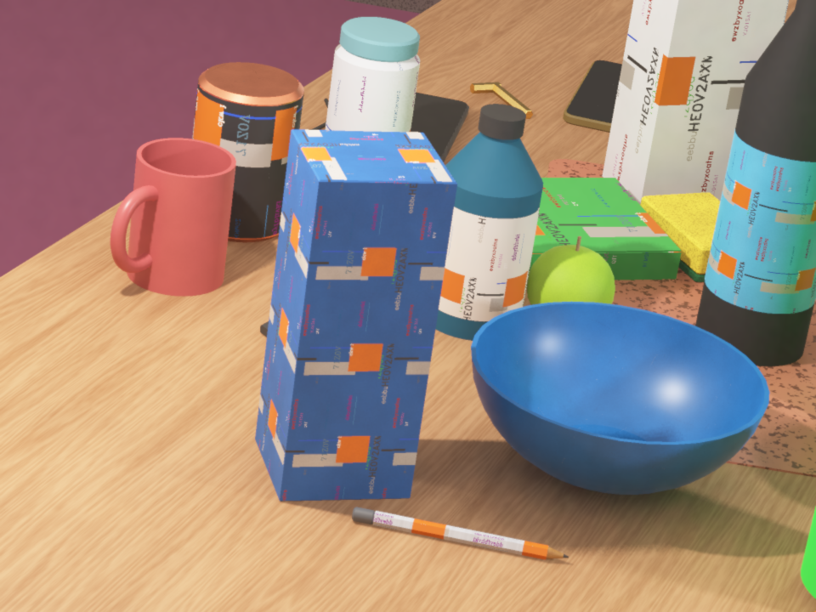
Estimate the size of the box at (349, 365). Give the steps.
True size ≈ 21.3 cm
Edges: (334, 499), (377, 132)
Apparent size = sqrt((377 - 334)^2 + (499 - 132)^2) = 370 px
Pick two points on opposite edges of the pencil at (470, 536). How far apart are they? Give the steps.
True size ≈ 12.4 cm
Edges: (353, 513), (568, 557)
Apparent size = sqrt((568 - 353)^2 + (557 - 513)^2) = 219 px
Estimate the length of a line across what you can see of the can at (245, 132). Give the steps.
True size ≈ 12.7 cm
Edges: (233, 241), (253, 63)
Apparent size = sqrt((253 - 233)^2 + (241 - 63)^2) = 179 px
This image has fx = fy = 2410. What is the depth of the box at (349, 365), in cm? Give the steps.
Depth = focal length * true size / apparent size = 2410 * 21.3 / 370 = 138.7 cm
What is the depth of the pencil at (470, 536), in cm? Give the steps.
Depth = focal length * true size / apparent size = 2410 * 12.4 / 219 = 136.5 cm
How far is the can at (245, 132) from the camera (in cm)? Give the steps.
Depth = focal length * true size / apparent size = 2410 * 12.7 / 179 = 171.0 cm
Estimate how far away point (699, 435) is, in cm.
149.0
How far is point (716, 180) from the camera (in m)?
1.858
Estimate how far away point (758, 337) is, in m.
1.615
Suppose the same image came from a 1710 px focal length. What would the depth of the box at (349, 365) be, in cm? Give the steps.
Depth = focal length * true size / apparent size = 1710 * 21.3 / 370 = 98.4 cm
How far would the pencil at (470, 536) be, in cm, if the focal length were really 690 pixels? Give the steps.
Depth = focal length * true size / apparent size = 690 * 12.4 / 219 = 39.1 cm
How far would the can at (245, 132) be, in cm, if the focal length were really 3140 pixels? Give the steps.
Depth = focal length * true size / apparent size = 3140 * 12.7 / 179 = 222.8 cm
